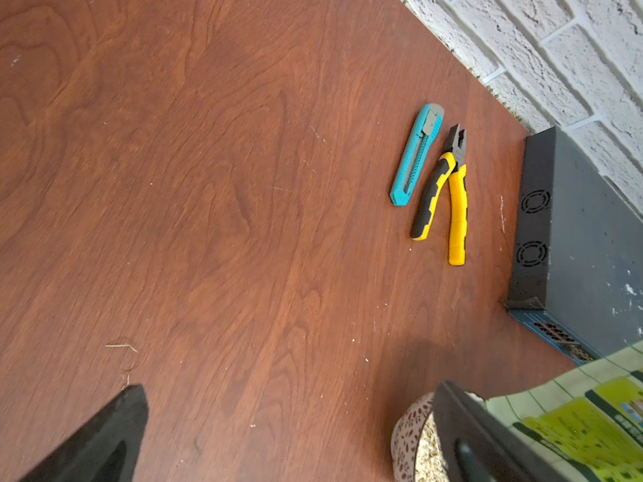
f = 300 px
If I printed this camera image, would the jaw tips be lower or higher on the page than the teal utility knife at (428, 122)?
Lower

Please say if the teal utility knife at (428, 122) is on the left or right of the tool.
Right

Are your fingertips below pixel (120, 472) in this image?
No

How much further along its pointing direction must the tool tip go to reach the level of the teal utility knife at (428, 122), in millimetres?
321 mm

